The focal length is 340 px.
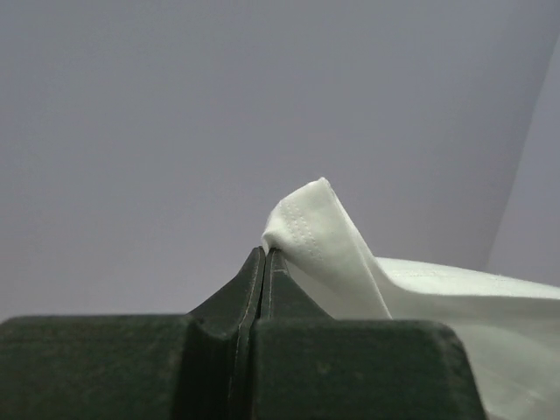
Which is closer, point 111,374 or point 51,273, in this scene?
point 111,374

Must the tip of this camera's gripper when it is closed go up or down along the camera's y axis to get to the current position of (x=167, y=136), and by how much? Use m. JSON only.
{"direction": "up", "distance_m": 0.137}

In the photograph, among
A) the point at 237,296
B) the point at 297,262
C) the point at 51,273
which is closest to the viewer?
the point at 237,296

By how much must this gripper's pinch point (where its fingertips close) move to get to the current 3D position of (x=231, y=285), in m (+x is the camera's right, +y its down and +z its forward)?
(-0.009, 0.002, -0.049)

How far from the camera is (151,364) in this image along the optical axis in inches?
1.23

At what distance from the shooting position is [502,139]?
2.310ft

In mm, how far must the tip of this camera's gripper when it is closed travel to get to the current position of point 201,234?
476

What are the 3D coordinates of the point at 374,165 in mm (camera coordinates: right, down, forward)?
(174, -91, 645)

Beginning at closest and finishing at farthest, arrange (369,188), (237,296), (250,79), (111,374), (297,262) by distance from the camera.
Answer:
1. (111,374)
2. (237,296)
3. (297,262)
4. (250,79)
5. (369,188)

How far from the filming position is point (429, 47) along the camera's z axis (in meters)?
0.580

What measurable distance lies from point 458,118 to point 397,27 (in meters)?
0.218

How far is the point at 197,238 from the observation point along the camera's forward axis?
1.986 ft

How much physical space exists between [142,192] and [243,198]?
166 mm

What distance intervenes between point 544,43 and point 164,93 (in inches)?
27.37

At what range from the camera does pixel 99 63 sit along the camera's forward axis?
462 mm

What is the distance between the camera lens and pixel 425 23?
0.561 metres

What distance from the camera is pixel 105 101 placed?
1.581 feet

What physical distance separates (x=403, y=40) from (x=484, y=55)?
0.567 ft

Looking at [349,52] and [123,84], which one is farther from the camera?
[349,52]

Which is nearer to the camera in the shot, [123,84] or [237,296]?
[237,296]

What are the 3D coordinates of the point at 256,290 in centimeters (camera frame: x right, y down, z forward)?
(-0.7, 2.2, 9.8)

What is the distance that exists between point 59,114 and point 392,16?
1.711 feet

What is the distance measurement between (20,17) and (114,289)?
417 mm

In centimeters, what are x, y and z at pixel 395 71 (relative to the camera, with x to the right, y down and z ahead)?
(19.2, -24.3, 58.0)

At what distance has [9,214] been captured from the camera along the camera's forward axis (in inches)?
19.89

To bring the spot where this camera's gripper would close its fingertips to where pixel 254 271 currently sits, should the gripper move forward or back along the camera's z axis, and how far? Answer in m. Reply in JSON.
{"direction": "back", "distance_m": 0.036}

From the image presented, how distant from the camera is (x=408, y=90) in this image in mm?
601
